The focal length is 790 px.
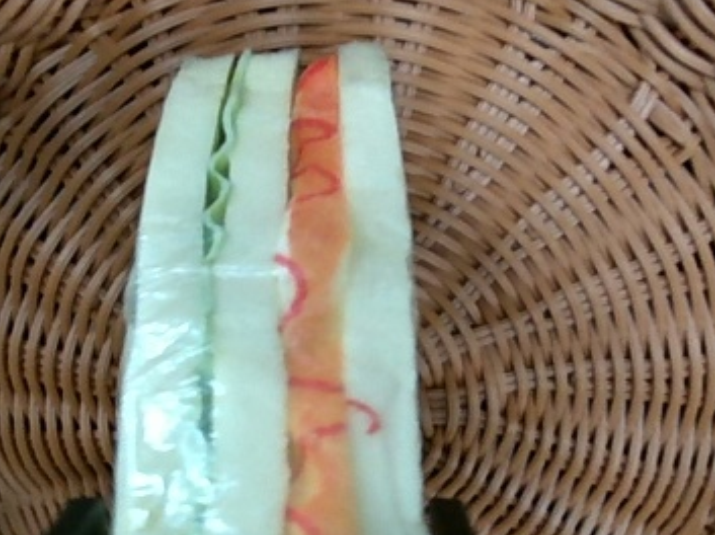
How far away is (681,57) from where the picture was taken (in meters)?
0.18

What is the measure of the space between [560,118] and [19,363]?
0.15 metres

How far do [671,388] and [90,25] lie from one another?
0.559 ft

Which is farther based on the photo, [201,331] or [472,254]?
[472,254]

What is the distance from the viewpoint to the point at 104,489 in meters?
0.21

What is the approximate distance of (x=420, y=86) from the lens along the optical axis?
0.617ft

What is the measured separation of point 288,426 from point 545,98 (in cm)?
10.8

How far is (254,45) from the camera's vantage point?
0.18 metres

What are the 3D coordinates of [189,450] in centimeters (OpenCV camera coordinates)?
(-2.6, 2.8, 12.0)

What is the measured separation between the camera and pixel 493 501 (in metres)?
0.22

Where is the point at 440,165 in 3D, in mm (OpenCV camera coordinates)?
(20, -25, 193)

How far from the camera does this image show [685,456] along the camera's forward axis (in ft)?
0.69

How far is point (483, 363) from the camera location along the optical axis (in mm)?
207

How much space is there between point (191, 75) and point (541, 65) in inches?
3.23

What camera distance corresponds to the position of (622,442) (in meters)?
0.21

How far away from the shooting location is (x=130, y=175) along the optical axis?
193 mm

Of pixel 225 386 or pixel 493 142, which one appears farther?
pixel 493 142

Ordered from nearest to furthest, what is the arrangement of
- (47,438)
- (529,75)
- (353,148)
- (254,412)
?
1. (254,412)
2. (353,148)
3. (529,75)
4. (47,438)

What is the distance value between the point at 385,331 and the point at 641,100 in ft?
0.31

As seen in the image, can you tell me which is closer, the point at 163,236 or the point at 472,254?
the point at 163,236

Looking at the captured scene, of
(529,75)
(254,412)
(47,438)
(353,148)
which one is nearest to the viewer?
(254,412)

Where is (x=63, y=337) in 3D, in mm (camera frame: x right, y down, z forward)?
(-78, 18, 204)
